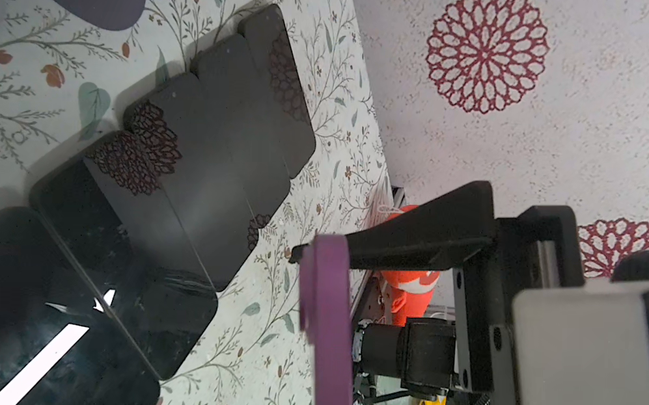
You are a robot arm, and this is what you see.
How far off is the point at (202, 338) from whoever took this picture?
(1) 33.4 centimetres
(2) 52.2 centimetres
1
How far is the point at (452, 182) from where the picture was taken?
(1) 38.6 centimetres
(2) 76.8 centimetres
2
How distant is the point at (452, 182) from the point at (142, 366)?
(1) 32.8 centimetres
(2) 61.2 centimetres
2
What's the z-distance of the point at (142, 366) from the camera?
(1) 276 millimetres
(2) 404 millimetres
1
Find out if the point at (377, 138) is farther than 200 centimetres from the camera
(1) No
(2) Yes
1
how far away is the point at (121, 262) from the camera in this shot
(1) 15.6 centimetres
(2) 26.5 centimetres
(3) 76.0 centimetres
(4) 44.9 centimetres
2
